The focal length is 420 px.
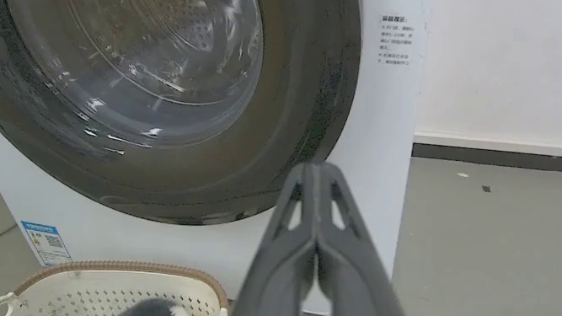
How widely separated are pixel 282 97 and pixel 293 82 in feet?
0.073

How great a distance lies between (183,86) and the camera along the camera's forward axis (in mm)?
519

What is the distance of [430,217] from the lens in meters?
0.867

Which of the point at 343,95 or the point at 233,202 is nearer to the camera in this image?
the point at 343,95

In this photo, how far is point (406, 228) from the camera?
0.840 meters

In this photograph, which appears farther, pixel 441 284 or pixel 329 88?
pixel 441 284

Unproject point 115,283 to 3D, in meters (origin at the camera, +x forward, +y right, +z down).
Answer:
(0.613, -0.239, 0.181)

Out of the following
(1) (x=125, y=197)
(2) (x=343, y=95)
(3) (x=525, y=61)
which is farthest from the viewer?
(3) (x=525, y=61)

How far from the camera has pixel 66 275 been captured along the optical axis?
60.7 centimetres

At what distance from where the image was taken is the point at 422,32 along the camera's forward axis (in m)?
0.370

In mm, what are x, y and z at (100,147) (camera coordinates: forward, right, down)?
(535, -226, -14)

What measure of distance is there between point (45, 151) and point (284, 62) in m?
0.353

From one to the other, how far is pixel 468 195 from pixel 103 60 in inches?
30.68

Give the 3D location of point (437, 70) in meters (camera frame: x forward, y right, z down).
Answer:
(0.907, 0.350, -0.197)

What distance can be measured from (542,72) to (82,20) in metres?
0.867

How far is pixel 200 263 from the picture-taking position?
64.8 centimetres

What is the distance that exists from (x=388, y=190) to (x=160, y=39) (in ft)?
1.062

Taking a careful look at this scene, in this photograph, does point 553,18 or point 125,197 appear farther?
point 553,18

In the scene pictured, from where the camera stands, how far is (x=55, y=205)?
0.657 metres

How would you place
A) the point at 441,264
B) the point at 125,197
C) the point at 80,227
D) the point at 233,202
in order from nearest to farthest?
the point at 233,202, the point at 125,197, the point at 80,227, the point at 441,264

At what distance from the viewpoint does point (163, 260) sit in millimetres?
671

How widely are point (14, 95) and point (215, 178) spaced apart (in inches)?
10.61

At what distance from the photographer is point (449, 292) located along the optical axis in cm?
70.8
